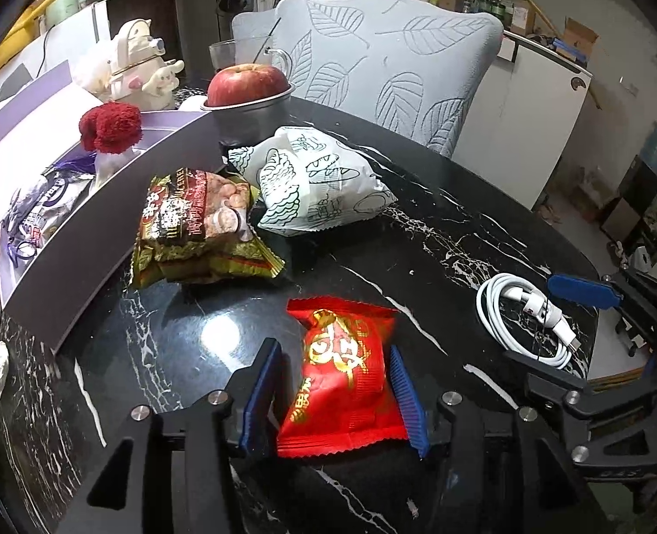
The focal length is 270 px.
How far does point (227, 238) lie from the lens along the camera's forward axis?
0.13m

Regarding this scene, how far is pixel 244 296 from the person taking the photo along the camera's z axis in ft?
0.47

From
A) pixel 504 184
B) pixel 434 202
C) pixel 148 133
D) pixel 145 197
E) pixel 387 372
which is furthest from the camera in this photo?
pixel 504 184

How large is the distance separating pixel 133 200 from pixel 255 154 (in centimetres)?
9.4

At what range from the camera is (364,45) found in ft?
1.12

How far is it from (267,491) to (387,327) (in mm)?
92

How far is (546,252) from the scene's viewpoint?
17.0cm

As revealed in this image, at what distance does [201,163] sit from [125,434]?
20.7 centimetres

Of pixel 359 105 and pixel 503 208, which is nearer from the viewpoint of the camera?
pixel 503 208

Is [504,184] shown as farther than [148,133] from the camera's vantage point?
Yes

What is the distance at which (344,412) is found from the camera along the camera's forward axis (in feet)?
0.28

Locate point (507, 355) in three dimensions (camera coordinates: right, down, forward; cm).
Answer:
(9.0, 4.4, 10.9)

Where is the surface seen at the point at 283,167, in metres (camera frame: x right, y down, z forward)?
(-0.025, -0.056, 0.143)

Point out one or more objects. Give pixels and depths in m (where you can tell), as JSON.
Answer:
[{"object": "white printed packet", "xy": [320, 181], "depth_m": 0.132}, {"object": "apple", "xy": [245, 86], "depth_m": 0.186}, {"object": "red snack packet", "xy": [342, 374], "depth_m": 0.088}, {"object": "brown-gold packet", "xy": [201, 225], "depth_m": 0.122}, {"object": "lilac box", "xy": [91, 207]}, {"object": "red pom-pom", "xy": [111, 126]}]

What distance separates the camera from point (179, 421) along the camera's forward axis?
0.07m

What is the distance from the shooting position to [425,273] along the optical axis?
15.5cm

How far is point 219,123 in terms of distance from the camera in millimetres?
208

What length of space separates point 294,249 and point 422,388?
4.37 inches
